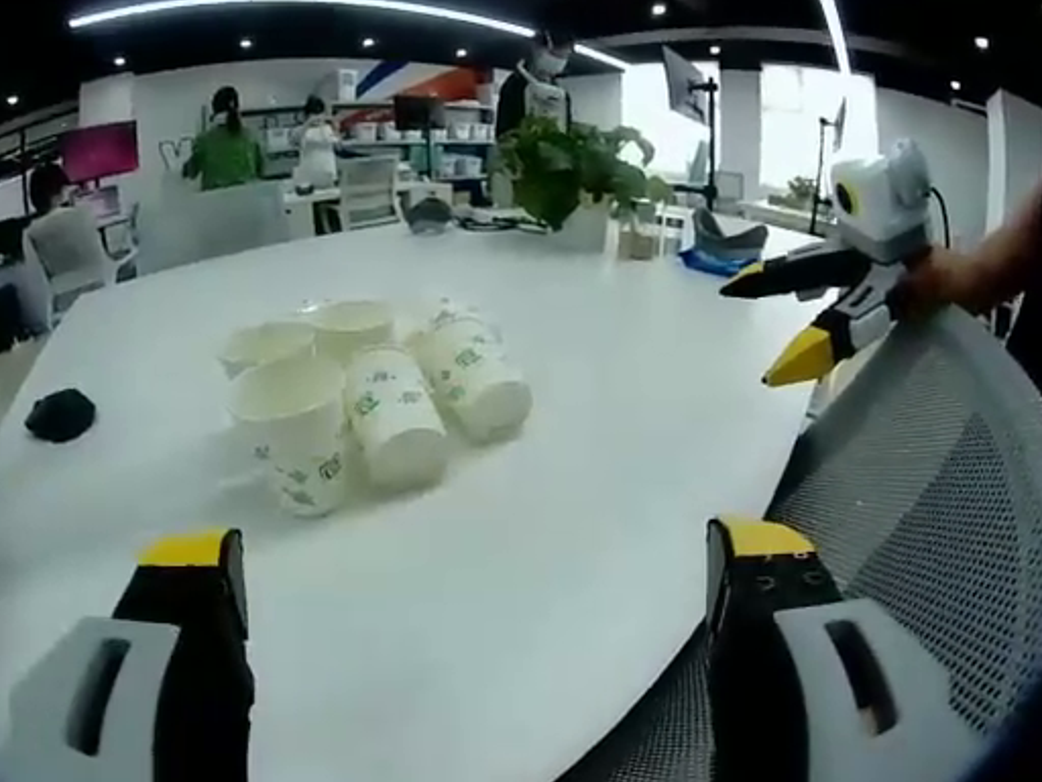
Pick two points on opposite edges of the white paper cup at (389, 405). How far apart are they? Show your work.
Real span ≈ 10.0 cm
Edge pixels: (370, 350), (419, 486)
Apparent span = √((419 - 370)² + (486 - 350)²) = 145 px
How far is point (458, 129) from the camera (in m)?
5.574
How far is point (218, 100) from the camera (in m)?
1.864
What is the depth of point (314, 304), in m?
0.614
